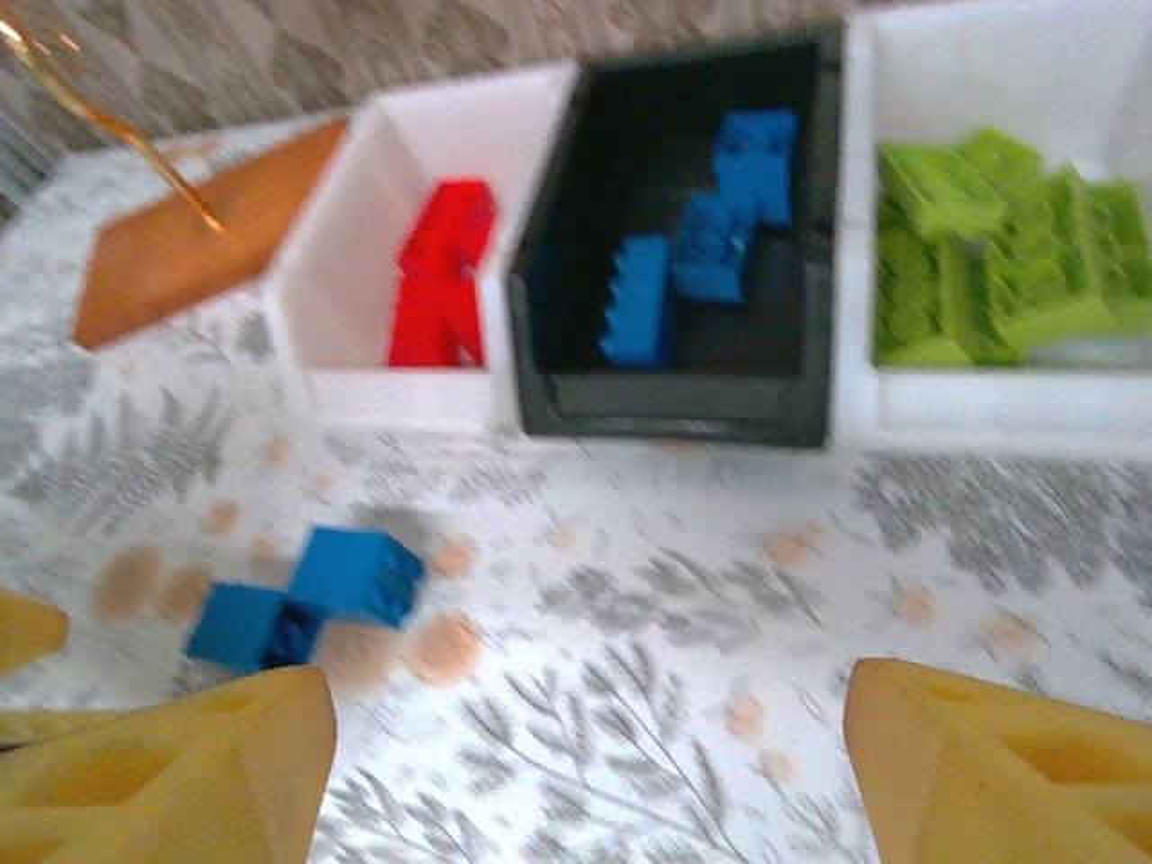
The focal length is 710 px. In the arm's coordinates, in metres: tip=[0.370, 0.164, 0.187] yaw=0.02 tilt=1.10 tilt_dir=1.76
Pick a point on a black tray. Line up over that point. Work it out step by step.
Black tray: pixel (746, 378)
Spot straight below the gripper: (745, 835)
Offset right in the picture ≈ 0.027 m
Offset up in the picture ≈ 0.138 m
Picture right, in the arm's axes = (cos(yaw), sin(yaw)) = (cos(0.02), sin(0.02)) = (1.000, 0.020)
Picture up, in the arm's axes = (-sin(yaw), cos(yaw)) = (-0.020, 1.000)
Move = offset right × picture right + offset up × picture up = 0.027 × (1.000, 0.020) + 0.138 × (-0.020, 1.000) = (0.024, 0.139) m
Target = tip + move = (0.370, 0.164) + (0.024, 0.139) = (0.394, 0.303) m
Distance to move = √(0.024² + 0.139²) = 0.141 m
Already lined up (within 0.02 m)? 0.141 ≥ 0.02, so no
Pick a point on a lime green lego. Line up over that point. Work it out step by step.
Lime green lego: pixel (942, 193)
Spot straight below the gripper: (745, 835)
Offset right in the picture ≈ 0.112 m
Offset up in the picture ≈ 0.203 m
Picture right, in the arm's axes = (cos(yaw), sin(yaw)) = (cos(0.02), sin(0.02)) = (1.000, 0.020)
Picture up, in the arm's axes = (-sin(yaw), cos(yaw)) = (-0.020, 1.000)
Move = offset right × picture right + offset up × picture up = 0.112 × (1.000, 0.020) + 0.203 × (-0.020, 1.000) = (0.108, 0.205) m
Target = tip + move = (0.370, 0.164) + (0.108, 0.205) = (0.478, 0.369) m
Distance to move = √(0.108² + 0.205²) = 0.232 m
Already lined up (within 0.02 m)? 0.232 ≥ 0.02, so no
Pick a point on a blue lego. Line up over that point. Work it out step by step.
Blue lego: pixel (753, 143)
Spot straight below the gripper: (745, 835)
Offset right in the picture ≈ 0.050 m
Offset up in the picture ≈ 0.273 m
Picture right, in the arm's axes = (cos(yaw), sin(yaw)) = (cos(0.02), sin(0.02)) = (1.000, 0.020)
Picture up, in the arm's axes = (-sin(yaw), cos(yaw)) = (-0.020, 1.000)
Move = offset right × picture right + offset up × picture up = 0.050 × (1.000, 0.020) + 0.273 × (-0.020, 1.000) = (0.045, 0.274) m
Target = tip + move = (0.370, 0.164) + (0.045, 0.274) = (0.415, 0.438) m
Distance to move = √(0.045² + 0.274²) = 0.278 m
Already lined up (within 0.02 m)? 0.278 ≥ 0.02, so no
